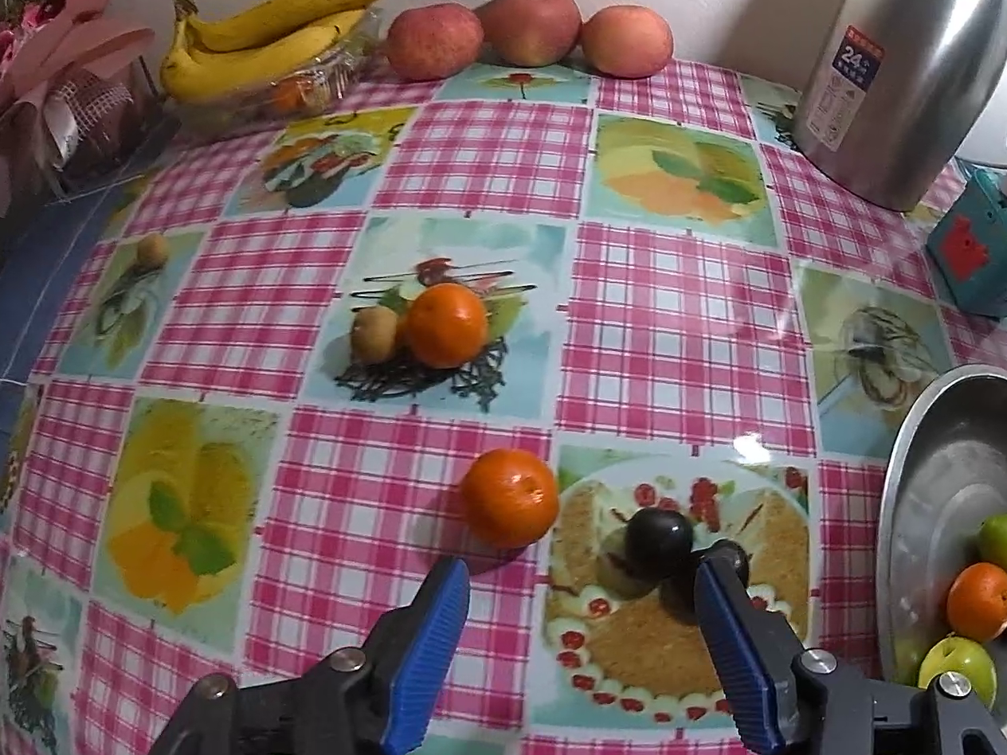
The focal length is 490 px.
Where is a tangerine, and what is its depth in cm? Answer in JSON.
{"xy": [447, 322], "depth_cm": 18.9}
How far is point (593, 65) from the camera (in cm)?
31.4
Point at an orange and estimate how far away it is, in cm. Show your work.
Position in the image: (509, 494)
Edge pixels: (502, 449), (516, 547)
Apparent size = sqrt((516 - 502)^2 + (547 - 449)^2) = 99 px
Actual size ≈ 3.5 cm
Depth = focal length * actual size / apparent size = 490 * 3.5 / 99 = 17.3 cm
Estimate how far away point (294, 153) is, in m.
0.26
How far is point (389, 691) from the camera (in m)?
0.07
